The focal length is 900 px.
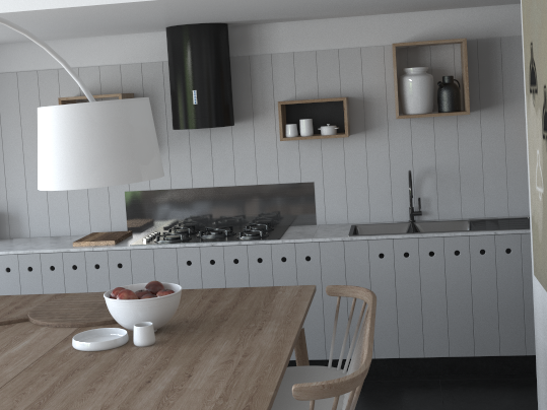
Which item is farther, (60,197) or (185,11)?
(60,197)

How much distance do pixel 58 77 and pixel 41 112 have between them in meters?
3.34

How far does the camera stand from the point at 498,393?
5269mm

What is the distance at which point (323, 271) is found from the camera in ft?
18.5

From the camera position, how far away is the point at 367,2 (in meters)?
5.05

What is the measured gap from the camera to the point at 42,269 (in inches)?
232

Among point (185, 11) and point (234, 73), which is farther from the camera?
point (234, 73)

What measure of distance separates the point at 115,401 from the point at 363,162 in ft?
11.7

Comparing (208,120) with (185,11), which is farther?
(208,120)

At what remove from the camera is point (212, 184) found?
20.5 feet

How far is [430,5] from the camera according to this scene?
217 inches

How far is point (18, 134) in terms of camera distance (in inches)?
252

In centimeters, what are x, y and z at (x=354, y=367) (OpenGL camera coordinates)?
(31, -63, -351)

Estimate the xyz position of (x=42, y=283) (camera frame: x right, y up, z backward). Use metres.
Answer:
(-1.52, -0.51, -5.91)

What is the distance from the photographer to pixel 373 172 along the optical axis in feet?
20.0

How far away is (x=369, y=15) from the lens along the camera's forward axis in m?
5.97

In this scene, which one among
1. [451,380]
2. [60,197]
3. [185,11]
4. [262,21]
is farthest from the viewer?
[60,197]

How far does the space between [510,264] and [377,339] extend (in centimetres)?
94

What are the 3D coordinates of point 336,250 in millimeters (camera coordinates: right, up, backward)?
(392, -279, -5616)

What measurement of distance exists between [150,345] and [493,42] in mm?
3495

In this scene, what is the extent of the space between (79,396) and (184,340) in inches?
25.5

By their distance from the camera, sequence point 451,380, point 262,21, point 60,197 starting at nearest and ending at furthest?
point 451,380 < point 262,21 < point 60,197

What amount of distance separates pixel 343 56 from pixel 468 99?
0.90 meters
